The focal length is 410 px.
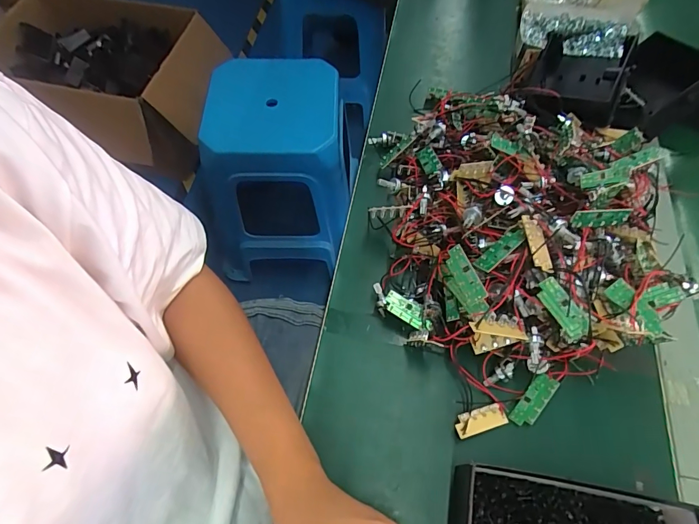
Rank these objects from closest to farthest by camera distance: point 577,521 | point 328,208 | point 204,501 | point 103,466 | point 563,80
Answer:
point 103,466
point 577,521
point 204,501
point 563,80
point 328,208

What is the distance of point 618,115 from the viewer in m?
0.47

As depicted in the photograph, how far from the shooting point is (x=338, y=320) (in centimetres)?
38.3

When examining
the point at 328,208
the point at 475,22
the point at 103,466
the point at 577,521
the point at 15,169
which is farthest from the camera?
the point at 328,208

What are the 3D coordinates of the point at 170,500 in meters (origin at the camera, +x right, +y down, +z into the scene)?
(-0.143, 0.190, 0.329)

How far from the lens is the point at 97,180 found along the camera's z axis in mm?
274

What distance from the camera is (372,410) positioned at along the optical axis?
348 mm

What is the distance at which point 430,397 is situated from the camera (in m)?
0.35

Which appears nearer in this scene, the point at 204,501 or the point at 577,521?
the point at 577,521

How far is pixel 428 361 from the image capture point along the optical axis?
14.46 inches

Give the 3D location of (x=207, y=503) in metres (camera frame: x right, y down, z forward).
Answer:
(-0.122, 0.208, 0.355)

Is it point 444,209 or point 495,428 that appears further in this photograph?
point 444,209

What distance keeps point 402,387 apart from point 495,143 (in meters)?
0.23

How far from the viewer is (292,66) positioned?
0.93 meters

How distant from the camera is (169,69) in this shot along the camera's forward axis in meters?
1.28

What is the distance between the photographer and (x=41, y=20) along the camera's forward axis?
139.4 cm

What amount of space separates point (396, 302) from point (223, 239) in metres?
0.81

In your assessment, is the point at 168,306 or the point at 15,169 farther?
the point at 168,306

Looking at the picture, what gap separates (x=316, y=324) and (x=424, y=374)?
23.6 cm

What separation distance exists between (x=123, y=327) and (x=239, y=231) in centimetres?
81.2

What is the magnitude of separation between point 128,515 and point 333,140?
0.73m

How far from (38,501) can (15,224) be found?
0.15 m

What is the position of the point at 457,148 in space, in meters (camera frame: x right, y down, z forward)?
(0.114, -0.120, 0.437)
